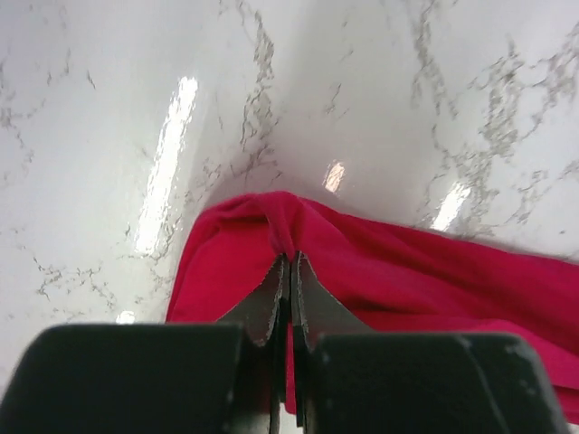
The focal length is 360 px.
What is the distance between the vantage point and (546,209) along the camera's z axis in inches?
10.49

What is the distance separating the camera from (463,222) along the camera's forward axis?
0.262m

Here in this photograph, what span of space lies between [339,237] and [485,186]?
119 mm

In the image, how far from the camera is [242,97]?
0.209 m

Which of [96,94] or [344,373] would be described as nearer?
[344,373]

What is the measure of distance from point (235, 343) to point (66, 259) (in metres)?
0.246

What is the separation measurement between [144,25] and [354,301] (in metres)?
0.199

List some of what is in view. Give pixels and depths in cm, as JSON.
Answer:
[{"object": "cloth", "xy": [407, 271], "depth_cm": 23.7}]

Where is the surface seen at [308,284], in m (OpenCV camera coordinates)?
(0.004, 0.020, 0.107)

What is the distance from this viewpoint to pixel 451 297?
23.9 cm

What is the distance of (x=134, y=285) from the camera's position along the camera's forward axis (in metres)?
0.248

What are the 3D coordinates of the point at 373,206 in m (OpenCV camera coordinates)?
(0.055, -0.008, 0.247)

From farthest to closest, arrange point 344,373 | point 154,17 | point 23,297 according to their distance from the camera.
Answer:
point 23,297 → point 154,17 → point 344,373

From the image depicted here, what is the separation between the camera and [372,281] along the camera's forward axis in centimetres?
22.1

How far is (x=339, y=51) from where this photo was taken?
0.676 feet

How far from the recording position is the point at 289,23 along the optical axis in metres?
0.197

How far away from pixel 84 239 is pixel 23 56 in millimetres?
109

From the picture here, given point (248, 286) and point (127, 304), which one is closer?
point (248, 286)
